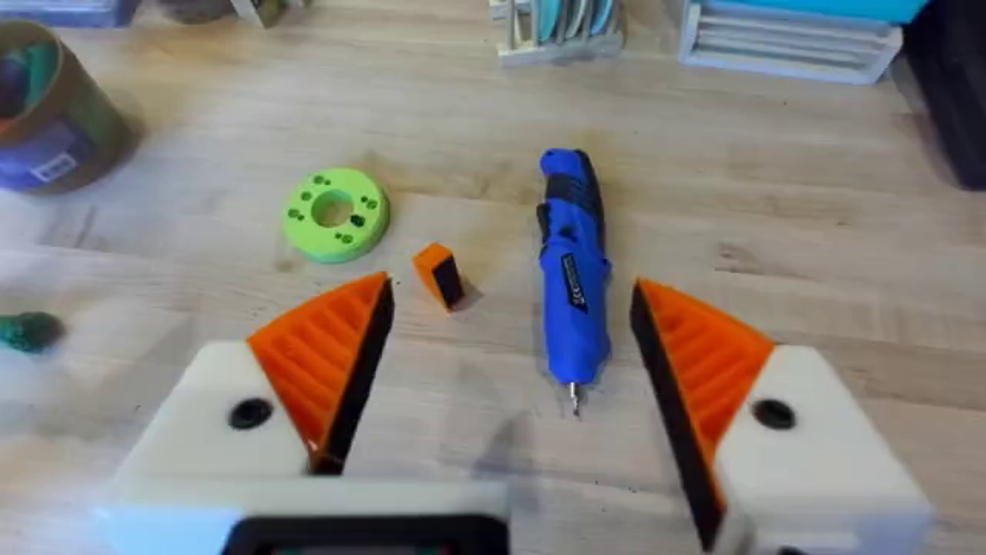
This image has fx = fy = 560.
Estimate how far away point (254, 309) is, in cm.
47.9
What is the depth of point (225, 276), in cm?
49.4
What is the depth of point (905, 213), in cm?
48.6
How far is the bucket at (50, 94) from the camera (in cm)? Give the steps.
Actual size ≈ 13.1 cm
Edges: (63, 43), (63, 191)
Apparent size = 191 - 43 = 148 px
Depth = focal length · actual size / apparent size = 560 · 13.1 / 148 = 49.6 cm
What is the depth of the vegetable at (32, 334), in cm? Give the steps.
Actual size ≈ 3.4 cm
Edges: (32, 312), (32, 353)
Apparent size = 353 - 312 = 41 px
Depth = focal length · actual size / apparent size = 560 · 3.4 / 41 = 46.4 cm
